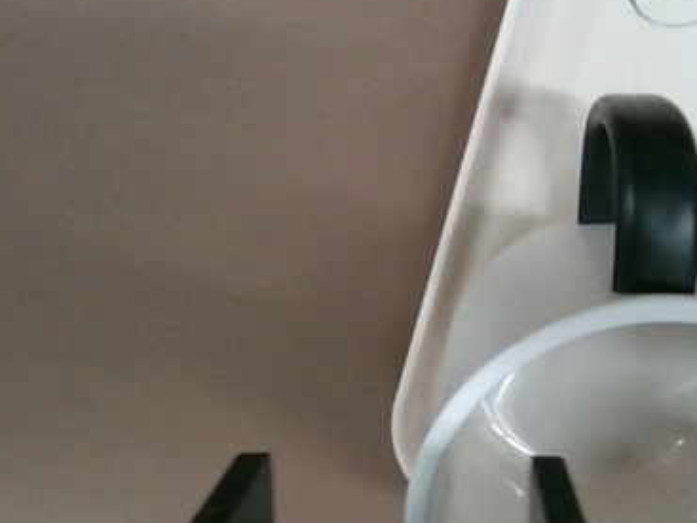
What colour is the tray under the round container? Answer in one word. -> White
Horizontal alignment with the black loop handle at (658, 202) requires moving which way, left or right? -> right
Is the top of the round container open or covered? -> The top of the round container is open.
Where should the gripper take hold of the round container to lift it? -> By its curved handle.
